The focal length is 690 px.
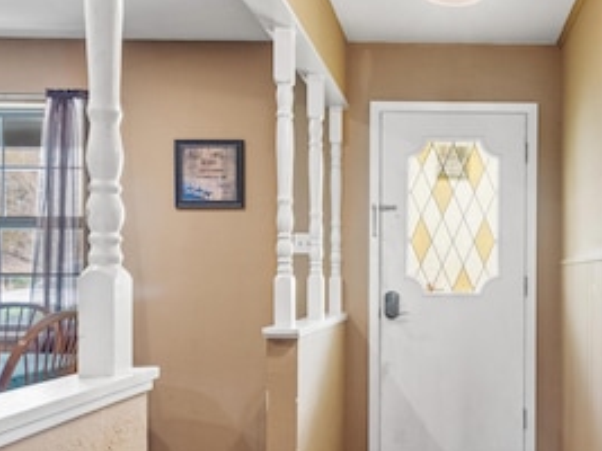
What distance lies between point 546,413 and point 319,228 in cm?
165

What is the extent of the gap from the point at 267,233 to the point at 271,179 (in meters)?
0.30

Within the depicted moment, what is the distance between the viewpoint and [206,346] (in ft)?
13.0

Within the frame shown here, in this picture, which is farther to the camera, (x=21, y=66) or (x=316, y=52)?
(x=21, y=66)

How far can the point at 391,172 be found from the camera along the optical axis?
380cm

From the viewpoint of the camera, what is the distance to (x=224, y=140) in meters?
4.05

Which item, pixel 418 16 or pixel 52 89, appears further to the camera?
pixel 52 89

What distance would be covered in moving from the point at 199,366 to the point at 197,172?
1067 millimetres

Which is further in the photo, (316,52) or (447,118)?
(447,118)

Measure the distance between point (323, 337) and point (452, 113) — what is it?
4.86 feet

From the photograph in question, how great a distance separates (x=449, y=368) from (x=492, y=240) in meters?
0.75

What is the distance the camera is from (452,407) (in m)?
3.61

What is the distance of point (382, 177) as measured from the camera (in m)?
3.81

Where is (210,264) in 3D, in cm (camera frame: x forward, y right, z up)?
(401, -47, -23)

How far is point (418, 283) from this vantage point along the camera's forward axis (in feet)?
12.2

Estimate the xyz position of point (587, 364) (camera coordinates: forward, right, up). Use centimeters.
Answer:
(278, 124, -60)

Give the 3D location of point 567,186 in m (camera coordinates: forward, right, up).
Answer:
(3.45, 1.39, 0.22)

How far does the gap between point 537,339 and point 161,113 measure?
7.90 ft

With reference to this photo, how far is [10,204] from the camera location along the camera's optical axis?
13.9ft

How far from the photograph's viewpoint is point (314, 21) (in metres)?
3.06

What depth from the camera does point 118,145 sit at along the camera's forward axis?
4.53 ft
